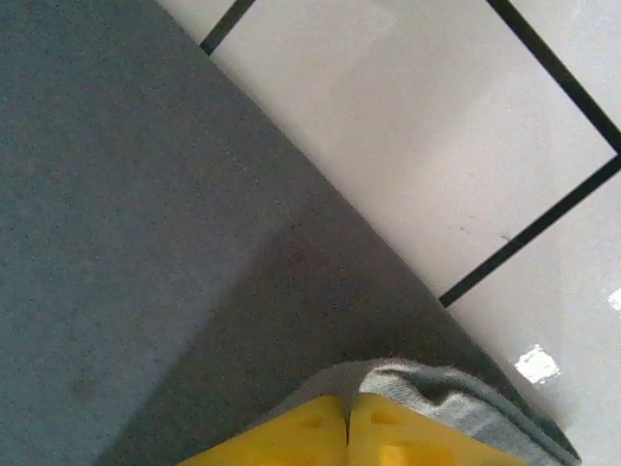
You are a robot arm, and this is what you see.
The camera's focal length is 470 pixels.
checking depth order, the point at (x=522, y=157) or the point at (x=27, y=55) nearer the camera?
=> the point at (x=522, y=157)
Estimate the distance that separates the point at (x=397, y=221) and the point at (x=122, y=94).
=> 0.089 metres
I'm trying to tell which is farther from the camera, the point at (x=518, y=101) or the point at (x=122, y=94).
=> the point at (x=122, y=94)
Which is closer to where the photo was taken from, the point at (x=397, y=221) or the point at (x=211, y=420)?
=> the point at (x=397, y=221)
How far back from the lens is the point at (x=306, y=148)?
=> 0.135 metres
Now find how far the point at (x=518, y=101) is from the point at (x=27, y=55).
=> 0.142 metres
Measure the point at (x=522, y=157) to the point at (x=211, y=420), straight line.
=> 0.132 metres
